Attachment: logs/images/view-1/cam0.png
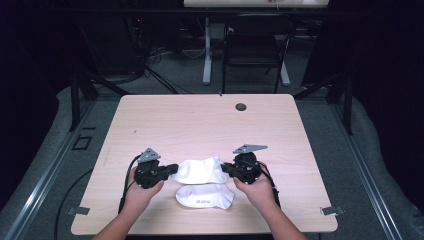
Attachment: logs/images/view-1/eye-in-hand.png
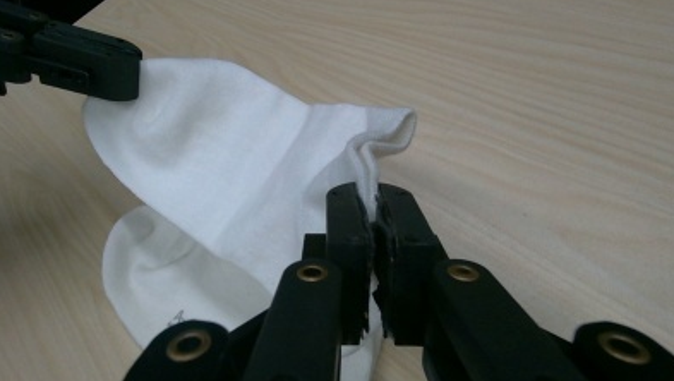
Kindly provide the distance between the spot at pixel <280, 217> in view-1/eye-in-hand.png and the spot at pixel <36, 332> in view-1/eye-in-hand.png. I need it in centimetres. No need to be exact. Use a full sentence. Between the spot at pixel <280, 217> in view-1/eye-in-hand.png and the spot at pixel <36, 332> in view-1/eye-in-hand.png, the distance is 18 cm.
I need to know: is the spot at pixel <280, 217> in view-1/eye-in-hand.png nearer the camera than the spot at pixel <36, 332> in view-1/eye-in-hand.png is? yes
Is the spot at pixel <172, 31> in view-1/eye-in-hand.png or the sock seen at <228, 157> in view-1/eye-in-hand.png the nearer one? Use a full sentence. Comparing how far the spot at pixel <172, 31> in view-1/eye-in-hand.png and the sock seen at <228, 157> in view-1/eye-in-hand.png are from the camera, the nearer is the sock seen at <228, 157> in view-1/eye-in-hand.png.
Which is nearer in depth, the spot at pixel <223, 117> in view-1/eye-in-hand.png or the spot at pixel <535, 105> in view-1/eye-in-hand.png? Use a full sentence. Out of the spot at pixel <223, 117> in view-1/eye-in-hand.png and the spot at pixel <535, 105> in view-1/eye-in-hand.png, closest to the camera is the spot at pixel <223, 117> in view-1/eye-in-hand.png.
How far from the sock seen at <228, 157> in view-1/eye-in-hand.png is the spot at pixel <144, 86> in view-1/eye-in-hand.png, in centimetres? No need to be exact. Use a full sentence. The Euclidean distance from the spot at pixel <144, 86> in view-1/eye-in-hand.png to the sock seen at <228, 157> in view-1/eye-in-hand.png measures 5 cm.
